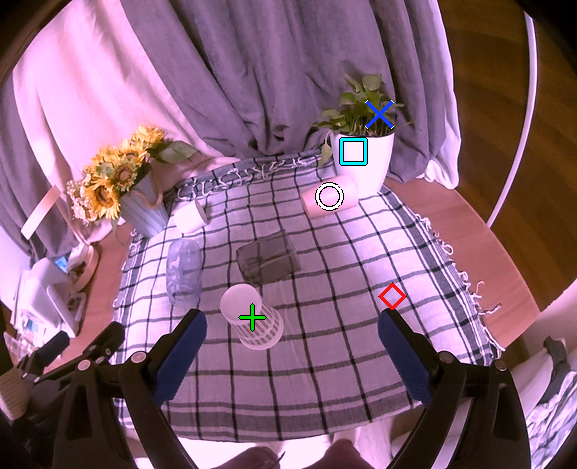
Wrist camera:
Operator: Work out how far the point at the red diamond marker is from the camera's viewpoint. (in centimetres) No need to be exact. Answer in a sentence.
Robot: The z-distance from the camera to the point at the red diamond marker is 33 centimeters.
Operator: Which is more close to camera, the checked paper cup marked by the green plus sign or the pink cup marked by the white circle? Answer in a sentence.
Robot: Measured from the camera, the closer of the checked paper cup marked by the green plus sign and the pink cup marked by the white circle is the checked paper cup.
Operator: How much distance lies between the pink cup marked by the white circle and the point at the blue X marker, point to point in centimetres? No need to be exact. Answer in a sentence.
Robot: The distance separating the pink cup marked by the white circle and the point at the blue X marker is roughly 19 centimeters.
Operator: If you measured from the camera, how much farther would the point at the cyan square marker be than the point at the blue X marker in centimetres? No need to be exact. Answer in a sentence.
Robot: Depth-wise, the point at the cyan square marker exceeds the point at the blue X marker by 7 centimeters.
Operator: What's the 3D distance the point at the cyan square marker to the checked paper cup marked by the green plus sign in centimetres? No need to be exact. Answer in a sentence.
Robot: The Euclidean distance from the point at the cyan square marker to the checked paper cup marked by the green plus sign measures 35 centimeters.
